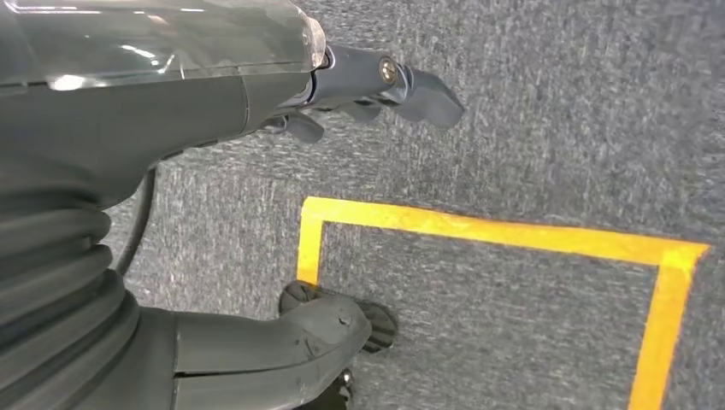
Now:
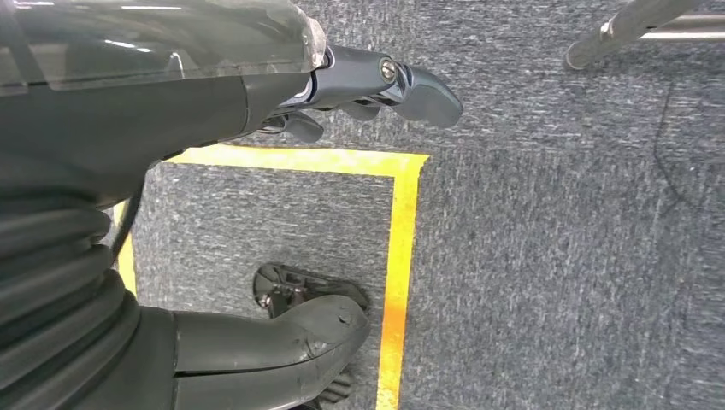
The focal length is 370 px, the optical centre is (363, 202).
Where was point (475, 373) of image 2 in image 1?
out of view
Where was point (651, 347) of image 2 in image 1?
out of view
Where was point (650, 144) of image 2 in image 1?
out of view
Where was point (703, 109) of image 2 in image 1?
out of view
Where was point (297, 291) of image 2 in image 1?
hidden
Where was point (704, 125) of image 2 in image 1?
out of view
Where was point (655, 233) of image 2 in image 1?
out of view
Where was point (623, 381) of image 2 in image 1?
out of view
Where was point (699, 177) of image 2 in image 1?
out of view
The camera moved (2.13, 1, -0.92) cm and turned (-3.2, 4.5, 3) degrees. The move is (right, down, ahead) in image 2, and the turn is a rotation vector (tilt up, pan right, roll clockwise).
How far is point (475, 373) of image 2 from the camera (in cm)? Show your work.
In image 1: out of view, so can't triangulate
Estimated depth ≈ 19.7 cm
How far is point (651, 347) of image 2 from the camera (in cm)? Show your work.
In image 1: out of view, so can't triangulate
Estimated depth ≈ 18.0 cm
